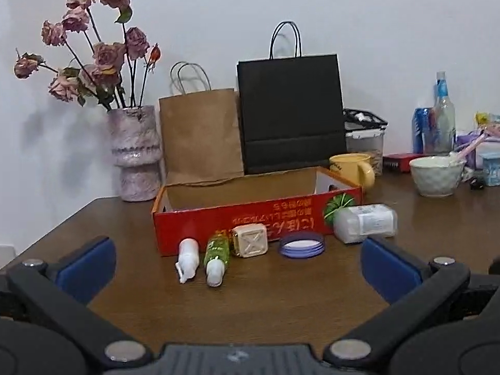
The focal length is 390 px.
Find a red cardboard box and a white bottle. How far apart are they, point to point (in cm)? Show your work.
Red cardboard box: pixel (286, 201), depth ≈ 56.4 cm
White bottle: pixel (188, 247), depth ≈ 51.4 cm
Gap across the image ≈ 15.0 cm
Depth gap = 56.4 - 51.4 = 5.0 cm
Total distance = sqrt(gap across the image^2 + depth gap^2) = sqrt(15.0^2 + 5.0^2) = 15.8 cm
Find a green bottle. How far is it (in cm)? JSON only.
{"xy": [216, 257], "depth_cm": 47.5}
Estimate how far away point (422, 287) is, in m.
0.080
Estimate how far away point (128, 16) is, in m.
0.761
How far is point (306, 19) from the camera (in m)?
1.009
